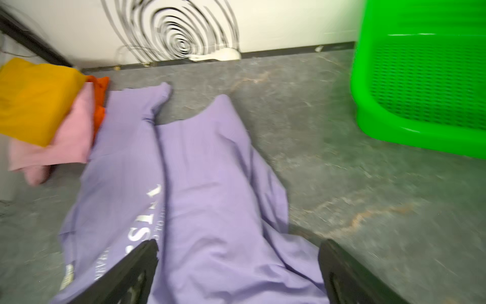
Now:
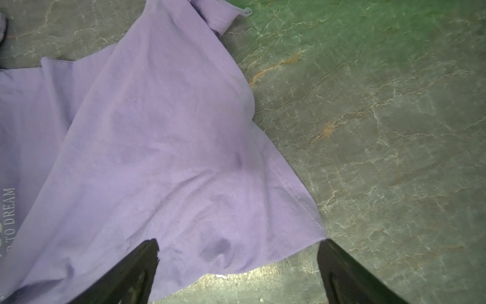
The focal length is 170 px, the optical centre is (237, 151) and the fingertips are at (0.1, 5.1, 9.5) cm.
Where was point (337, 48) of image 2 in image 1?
[461, 211]
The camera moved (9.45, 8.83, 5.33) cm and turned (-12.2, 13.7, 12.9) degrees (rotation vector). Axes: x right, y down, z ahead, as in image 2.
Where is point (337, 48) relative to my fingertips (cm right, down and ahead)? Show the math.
Match in image 1: (461, 211)
Lens distortion: small, but non-square pixels can throw off triangulation
Depth: about 22.6 cm
Right of the camera: about 13.3 cm
Down from the camera: about -12.9 cm
Offset = (right, down, depth) - fingertips = (13.3, -12.9, 22.6) - (0.1, 5.1, 9.5) = (13.2, -18.0, 13.1) cm
If I closed now, would that point be between the fingertips? no
